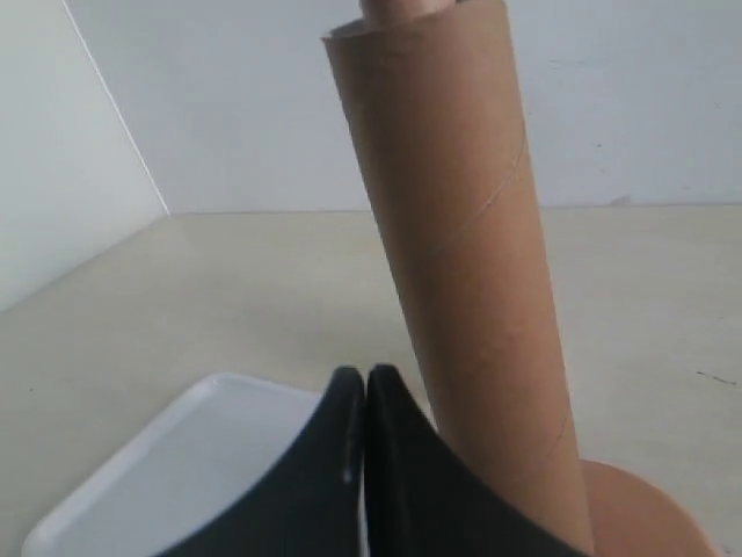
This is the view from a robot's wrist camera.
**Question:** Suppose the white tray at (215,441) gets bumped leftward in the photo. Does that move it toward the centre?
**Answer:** No

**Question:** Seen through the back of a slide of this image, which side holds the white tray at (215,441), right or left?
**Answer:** Right

